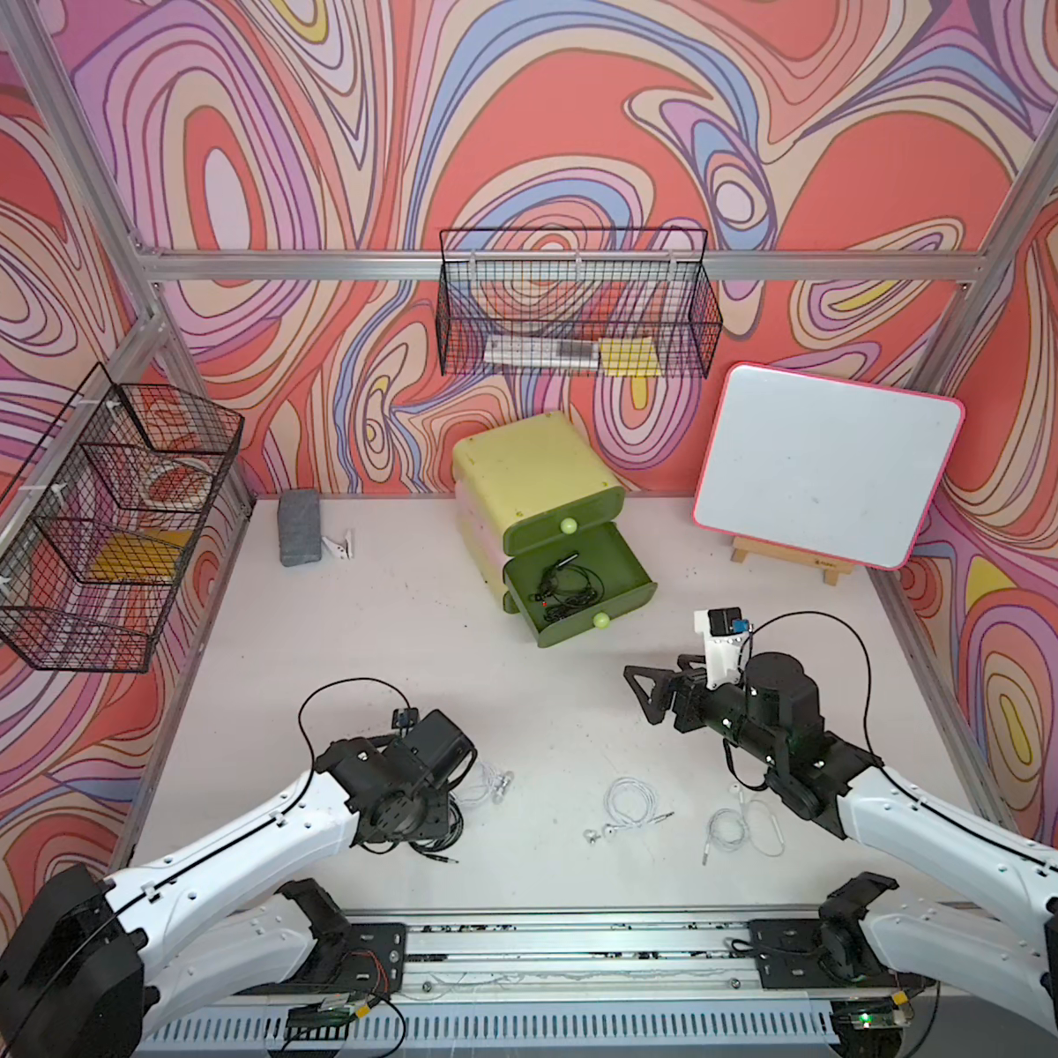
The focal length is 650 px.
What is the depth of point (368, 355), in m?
1.04
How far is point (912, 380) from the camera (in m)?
1.06
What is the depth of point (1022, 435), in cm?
86.1
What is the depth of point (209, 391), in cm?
107.2
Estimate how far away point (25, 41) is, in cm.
69.6
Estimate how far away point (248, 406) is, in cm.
110.6
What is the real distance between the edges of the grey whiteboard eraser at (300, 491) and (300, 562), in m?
0.15
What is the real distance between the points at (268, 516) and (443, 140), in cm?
70.3
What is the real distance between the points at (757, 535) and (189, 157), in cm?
98.1
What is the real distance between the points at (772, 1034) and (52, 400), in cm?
108.9
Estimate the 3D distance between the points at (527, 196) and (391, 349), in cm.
31.5
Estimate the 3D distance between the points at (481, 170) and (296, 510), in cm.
63.8
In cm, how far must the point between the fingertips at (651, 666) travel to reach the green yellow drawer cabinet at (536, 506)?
26.8
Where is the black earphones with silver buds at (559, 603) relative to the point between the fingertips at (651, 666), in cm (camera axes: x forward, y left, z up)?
12.3, 11.3, 7.2
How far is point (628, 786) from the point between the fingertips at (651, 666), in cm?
17.6
